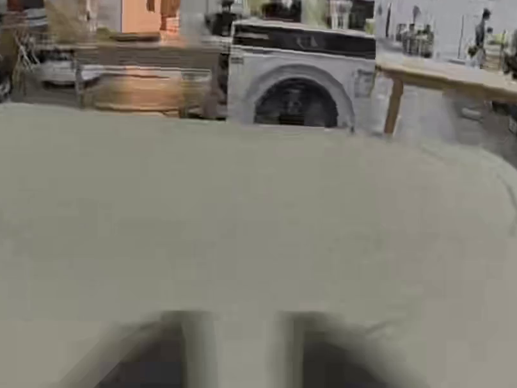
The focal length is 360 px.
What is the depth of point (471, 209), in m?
0.634
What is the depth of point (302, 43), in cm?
134.0
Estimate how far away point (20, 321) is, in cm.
32.9
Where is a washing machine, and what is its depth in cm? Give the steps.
Position in the image: (291, 73)
Edge pixels: (229, 69), (374, 78)
Span in the image = √((374 - 229)² + (78 - 69)²) = 145 px
Real span ≈ 58.0 cm
Depth = focal length × real span / span in the image = 360 × 58.0 / 145 = 144.0 cm
